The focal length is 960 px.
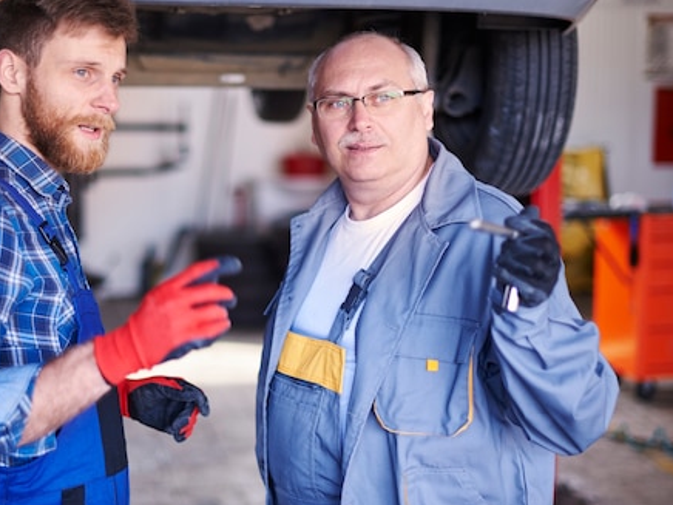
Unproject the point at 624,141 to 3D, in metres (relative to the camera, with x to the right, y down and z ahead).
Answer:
(2.85, -1.10, 9.64)

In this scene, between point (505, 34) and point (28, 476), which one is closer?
point (28, 476)

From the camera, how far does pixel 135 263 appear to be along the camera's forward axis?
8.61m

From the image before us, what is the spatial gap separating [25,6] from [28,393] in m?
0.59

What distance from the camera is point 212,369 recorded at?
19.4 feet

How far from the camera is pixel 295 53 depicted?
9.94 ft

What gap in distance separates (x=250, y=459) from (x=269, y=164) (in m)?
4.85

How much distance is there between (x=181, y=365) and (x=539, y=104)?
3.89m

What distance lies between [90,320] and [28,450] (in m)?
0.23

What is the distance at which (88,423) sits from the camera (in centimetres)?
149

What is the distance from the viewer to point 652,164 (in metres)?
9.74

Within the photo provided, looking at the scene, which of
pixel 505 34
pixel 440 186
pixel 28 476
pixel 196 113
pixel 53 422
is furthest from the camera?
pixel 196 113

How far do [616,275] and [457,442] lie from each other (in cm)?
418

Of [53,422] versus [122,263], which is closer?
[53,422]

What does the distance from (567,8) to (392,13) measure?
1.75 ft

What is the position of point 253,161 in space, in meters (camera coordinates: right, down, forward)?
(-0.76, -0.83, 8.71)

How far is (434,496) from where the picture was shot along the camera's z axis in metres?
1.53

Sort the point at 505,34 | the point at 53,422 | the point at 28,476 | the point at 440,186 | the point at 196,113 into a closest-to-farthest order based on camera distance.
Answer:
the point at 53,422 → the point at 28,476 → the point at 440,186 → the point at 505,34 → the point at 196,113

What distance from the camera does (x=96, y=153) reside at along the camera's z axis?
1505mm

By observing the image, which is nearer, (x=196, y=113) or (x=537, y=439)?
(x=537, y=439)

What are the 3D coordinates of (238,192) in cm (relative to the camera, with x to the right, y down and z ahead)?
(-89, -55, 864)

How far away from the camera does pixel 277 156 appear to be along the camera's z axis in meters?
8.76

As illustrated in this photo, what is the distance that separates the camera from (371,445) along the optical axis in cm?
158
